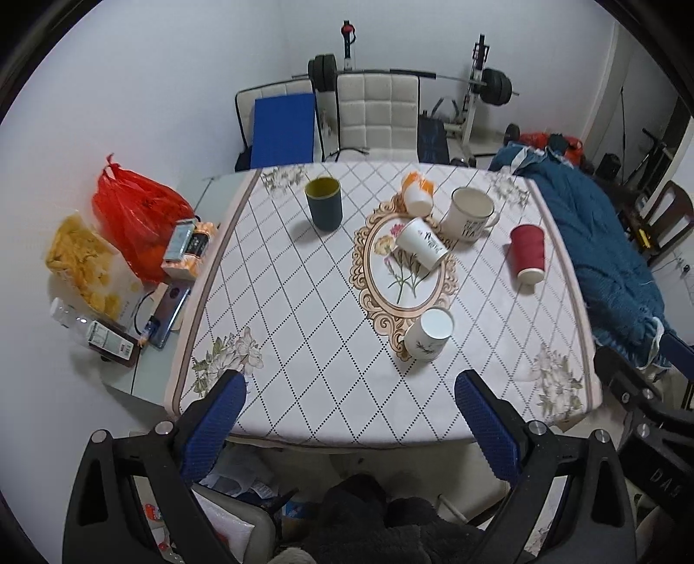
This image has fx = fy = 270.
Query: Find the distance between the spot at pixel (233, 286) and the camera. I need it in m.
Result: I'd estimate 0.518 metres.
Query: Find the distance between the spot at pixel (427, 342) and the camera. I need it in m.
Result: I'd estimate 0.371 metres.
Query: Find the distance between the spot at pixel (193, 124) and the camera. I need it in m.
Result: I'd estimate 0.730 metres.
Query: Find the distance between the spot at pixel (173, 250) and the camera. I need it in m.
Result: I'd estimate 0.500 metres.
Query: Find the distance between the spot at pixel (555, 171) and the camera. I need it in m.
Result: I'd estimate 1.172 metres.
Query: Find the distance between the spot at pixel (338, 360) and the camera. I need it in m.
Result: I'd estimate 0.436 metres.
